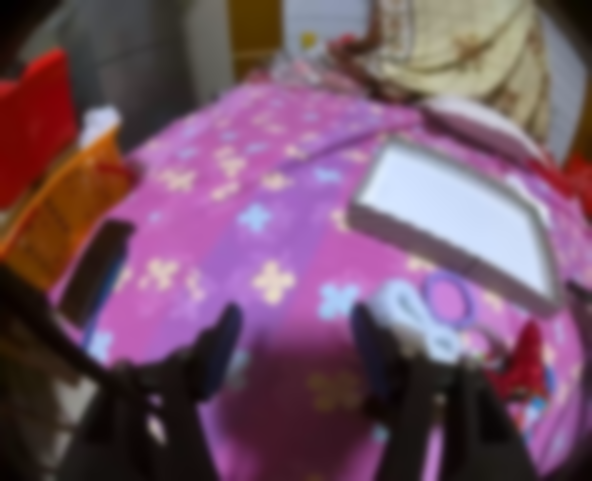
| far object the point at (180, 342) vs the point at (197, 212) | The point at (197, 212) |
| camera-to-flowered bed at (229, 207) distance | 26.6 cm |
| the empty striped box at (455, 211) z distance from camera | 26.6 cm |
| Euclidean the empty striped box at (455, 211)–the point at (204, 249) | 33.3 cm |
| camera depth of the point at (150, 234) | 24.3 cm |
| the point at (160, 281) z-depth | 20.5 cm |
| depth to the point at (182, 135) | 43.2 cm |
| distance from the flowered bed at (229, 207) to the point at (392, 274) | 19.9 cm |
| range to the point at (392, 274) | 21.0 cm |
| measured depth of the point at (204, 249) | 23.0 cm |
